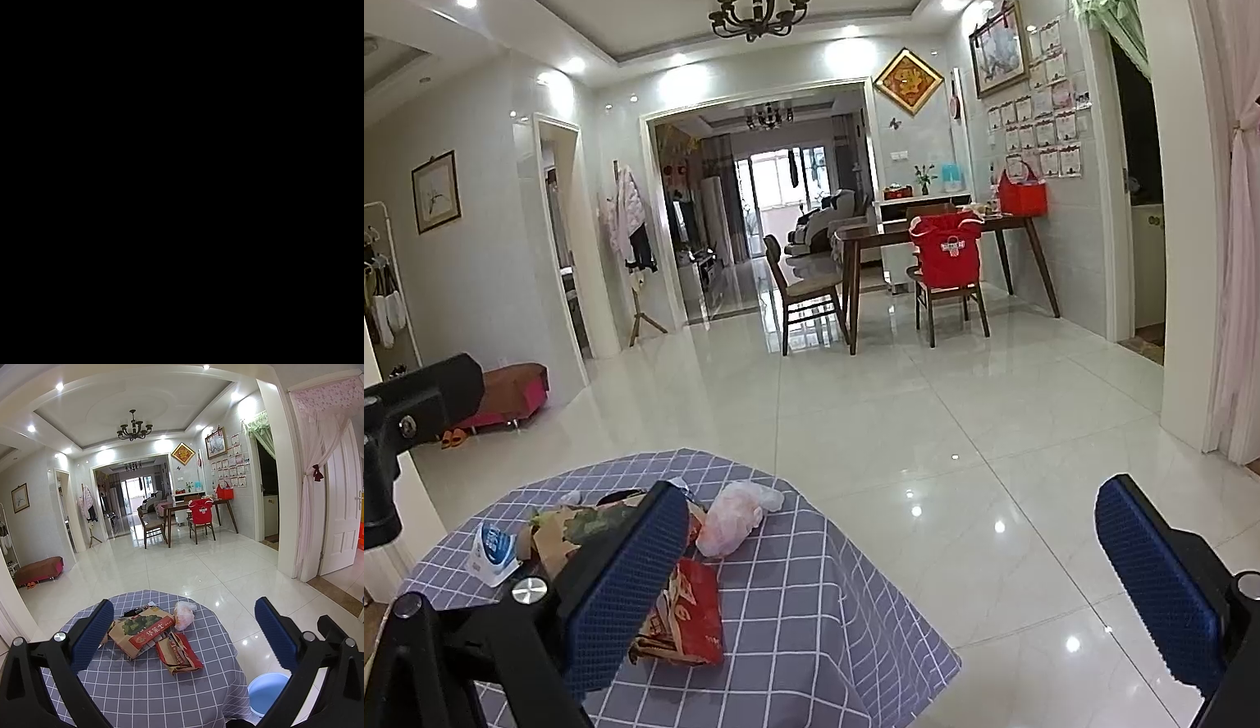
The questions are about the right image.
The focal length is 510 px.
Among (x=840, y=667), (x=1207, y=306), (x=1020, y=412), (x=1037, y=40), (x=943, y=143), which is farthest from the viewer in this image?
(x=943, y=143)

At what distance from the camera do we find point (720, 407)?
2676 mm

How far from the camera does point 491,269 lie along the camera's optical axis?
286.7 cm

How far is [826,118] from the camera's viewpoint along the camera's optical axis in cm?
489.8

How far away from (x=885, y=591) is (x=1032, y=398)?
1794mm

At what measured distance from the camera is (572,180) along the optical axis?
146.33 inches

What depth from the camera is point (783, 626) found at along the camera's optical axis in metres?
0.364

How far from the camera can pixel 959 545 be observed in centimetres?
133.8

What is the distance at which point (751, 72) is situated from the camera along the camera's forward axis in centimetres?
402.4

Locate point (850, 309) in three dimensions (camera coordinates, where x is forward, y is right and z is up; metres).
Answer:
(3.089, 0.231, 0.331)

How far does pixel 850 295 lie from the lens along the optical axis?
309.1 centimetres

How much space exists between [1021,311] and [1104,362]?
1107mm

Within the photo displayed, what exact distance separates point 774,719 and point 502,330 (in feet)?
11.291

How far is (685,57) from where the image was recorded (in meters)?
3.748

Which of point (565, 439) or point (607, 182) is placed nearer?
point (565, 439)

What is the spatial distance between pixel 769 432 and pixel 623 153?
3.278 m

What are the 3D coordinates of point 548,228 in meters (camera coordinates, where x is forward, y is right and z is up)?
(3.128, -1.891, 0.904)

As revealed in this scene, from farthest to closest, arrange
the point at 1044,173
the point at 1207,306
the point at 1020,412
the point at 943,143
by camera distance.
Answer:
the point at 943,143 → the point at 1044,173 → the point at 1020,412 → the point at 1207,306

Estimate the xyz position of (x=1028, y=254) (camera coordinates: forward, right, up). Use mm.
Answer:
(3289, 1512, 778)

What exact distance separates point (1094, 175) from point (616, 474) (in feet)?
8.775

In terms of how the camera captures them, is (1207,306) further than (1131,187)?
No

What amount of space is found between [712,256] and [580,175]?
5.757 ft

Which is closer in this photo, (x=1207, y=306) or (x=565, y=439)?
(x=1207, y=306)
